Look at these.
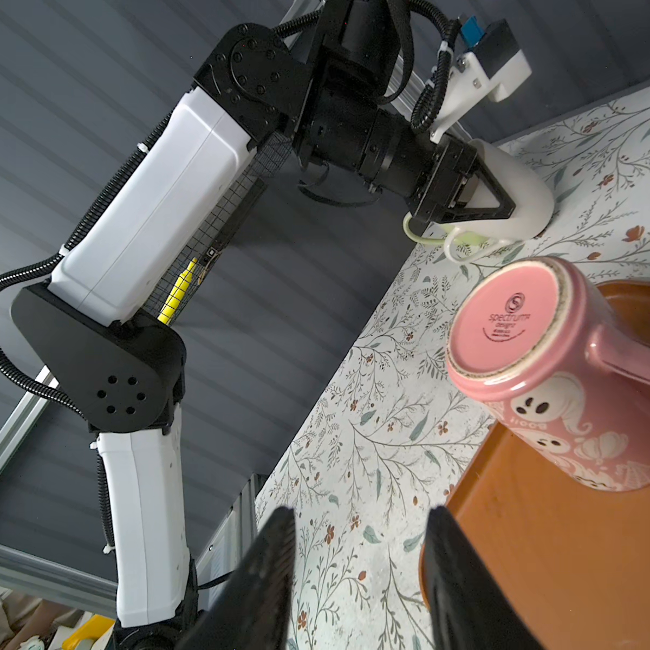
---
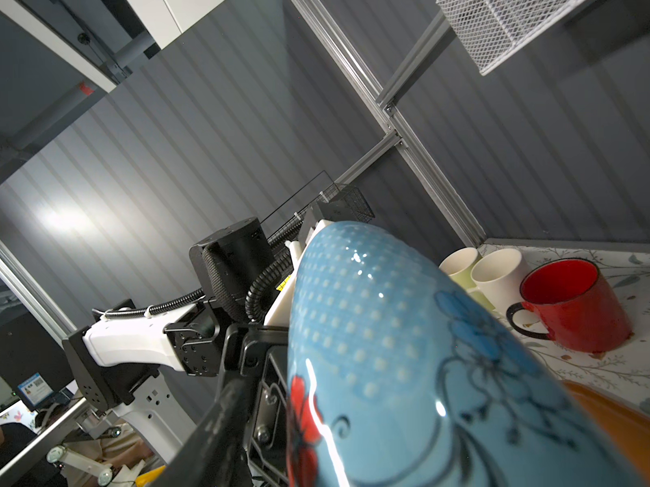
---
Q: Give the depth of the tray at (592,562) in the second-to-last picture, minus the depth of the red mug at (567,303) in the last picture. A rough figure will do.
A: -13 centimetres
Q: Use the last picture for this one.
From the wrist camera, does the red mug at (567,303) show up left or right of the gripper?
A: right
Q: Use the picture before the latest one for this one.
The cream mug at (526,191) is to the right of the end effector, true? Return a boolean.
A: true
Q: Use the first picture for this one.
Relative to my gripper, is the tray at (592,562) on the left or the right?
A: right
